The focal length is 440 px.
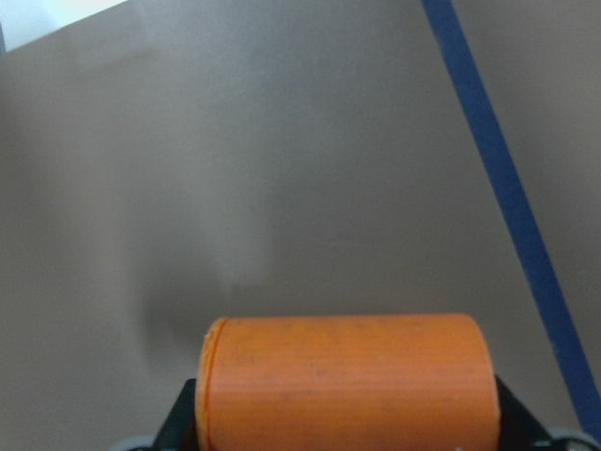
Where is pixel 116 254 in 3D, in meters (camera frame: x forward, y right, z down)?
(0.169, -0.070, 0.011)

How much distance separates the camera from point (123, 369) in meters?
0.169

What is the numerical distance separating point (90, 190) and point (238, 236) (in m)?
0.059

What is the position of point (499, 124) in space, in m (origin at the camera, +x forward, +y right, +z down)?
(0.159, 0.071, -0.036)

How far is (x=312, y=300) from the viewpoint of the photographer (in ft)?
0.538

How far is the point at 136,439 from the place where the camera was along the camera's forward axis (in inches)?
6.61

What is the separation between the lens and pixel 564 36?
0.518 ft

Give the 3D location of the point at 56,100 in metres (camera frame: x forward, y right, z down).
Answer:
(0.172, -0.094, -0.048)

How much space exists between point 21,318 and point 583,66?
0.228 meters

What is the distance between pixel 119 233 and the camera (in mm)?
169

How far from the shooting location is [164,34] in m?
0.169

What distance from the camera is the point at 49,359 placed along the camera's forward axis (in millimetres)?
171

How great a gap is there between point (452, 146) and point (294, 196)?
6.0 centimetres

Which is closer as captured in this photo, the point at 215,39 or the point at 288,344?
the point at 288,344

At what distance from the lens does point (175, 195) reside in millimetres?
168

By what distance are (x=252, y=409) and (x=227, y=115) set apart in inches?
4.06

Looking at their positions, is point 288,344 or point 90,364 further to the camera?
point 90,364

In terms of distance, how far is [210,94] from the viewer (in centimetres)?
16.7

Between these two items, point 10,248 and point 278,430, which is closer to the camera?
point 278,430

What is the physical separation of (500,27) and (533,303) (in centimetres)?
10.0

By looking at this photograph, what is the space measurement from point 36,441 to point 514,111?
0.218m
